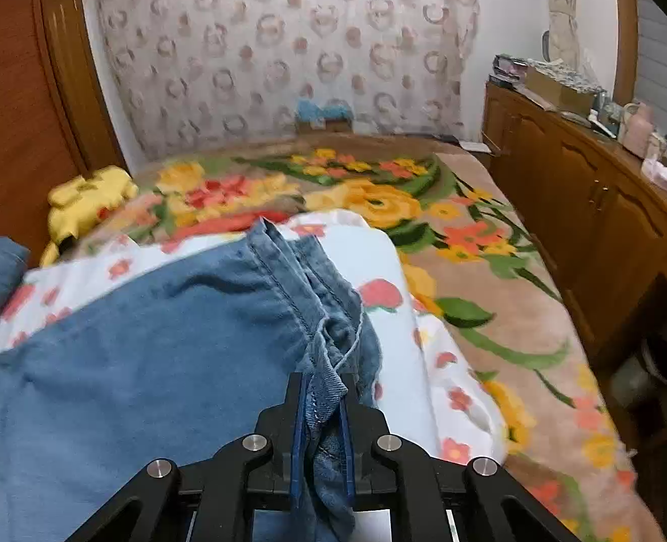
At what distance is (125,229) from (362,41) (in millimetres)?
1614

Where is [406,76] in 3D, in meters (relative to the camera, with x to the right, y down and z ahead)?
(0.439, -1.159, 1.635)

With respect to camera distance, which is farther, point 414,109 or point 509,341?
point 414,109

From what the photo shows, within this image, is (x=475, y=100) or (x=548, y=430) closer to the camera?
(x=548, y=430)

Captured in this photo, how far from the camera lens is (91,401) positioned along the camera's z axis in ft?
0.502

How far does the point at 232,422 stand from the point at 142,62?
2366 millimetres

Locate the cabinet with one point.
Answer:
(591,213)

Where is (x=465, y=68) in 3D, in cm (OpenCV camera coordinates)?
(79.1, -122.6, 153.1)

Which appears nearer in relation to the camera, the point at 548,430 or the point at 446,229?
the point at 548,430

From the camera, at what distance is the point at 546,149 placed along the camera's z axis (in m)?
1.140

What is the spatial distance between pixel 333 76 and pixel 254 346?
76.98 inches

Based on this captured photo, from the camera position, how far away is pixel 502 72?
1407mm

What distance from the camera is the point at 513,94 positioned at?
132.3 cm

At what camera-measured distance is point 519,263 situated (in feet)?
2.109

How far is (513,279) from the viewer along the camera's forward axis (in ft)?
1.973

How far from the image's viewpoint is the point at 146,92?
169.1 centimetres

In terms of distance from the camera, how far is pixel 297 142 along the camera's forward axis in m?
1.274

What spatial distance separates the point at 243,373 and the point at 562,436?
0.461 m
